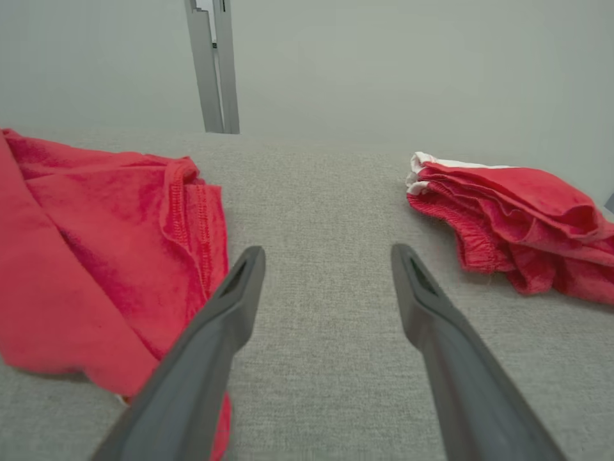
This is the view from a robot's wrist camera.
How far is the spot at <34, 428> from where the picture was taken? No need to be exact. I'd estimate 135 mm.
What's the depth to the spot at <382, 80>? No need to be exact. Roughly 615 mm.
What is the distance between the camera and the spot at <100, 166>? No need to be exact. It's roughly 243 mm from the lens.
Looking at this photo, what's the depth of the spot at <338, 301>? No need to be exact. About 194 mm from the camera.
Estimate depth: the spot at <20, 83>. No need to be exact. I'd estimate 641 mm.
What distance separates the spot at <601, 229> from the camera? No need to be exact. The spot at <601, 229> sits about 158 mm away.
How far is it from the spot at <382, 80> over to the spot at <20, 83>? No need to be exact. Roughly 745 mm in a straight line.
How far away does the spot at <515, 313> sit from the point where this was shot? No need to be exact. Roughly 197 mm from the viewpoint.
